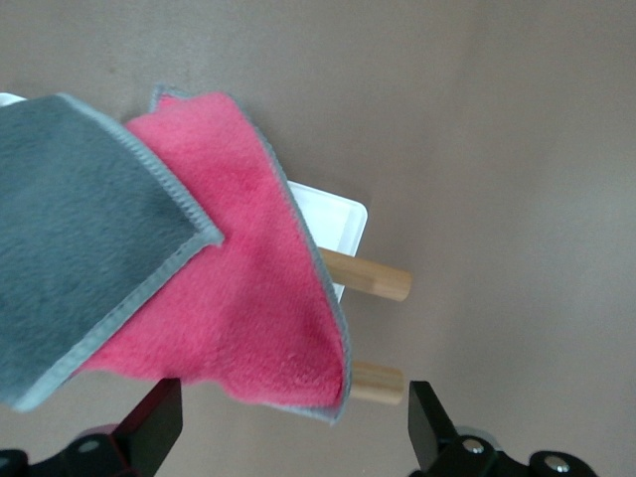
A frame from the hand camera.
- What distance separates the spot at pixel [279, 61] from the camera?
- approx. 25.2 centimeters
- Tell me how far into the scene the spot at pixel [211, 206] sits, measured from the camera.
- approx. 15.9 centimeters
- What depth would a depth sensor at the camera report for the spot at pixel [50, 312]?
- approx. 13.0 centimeters
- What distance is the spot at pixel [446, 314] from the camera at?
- approx. 31.0 centimeters
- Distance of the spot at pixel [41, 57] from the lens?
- approx. 22.9 centimeters
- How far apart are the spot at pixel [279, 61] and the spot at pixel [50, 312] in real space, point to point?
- approx. 19.9 centimeters
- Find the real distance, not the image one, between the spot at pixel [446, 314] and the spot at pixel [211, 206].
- approx. 22.3 centimeters
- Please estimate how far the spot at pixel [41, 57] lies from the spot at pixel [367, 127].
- approx. 20.7 centimeters
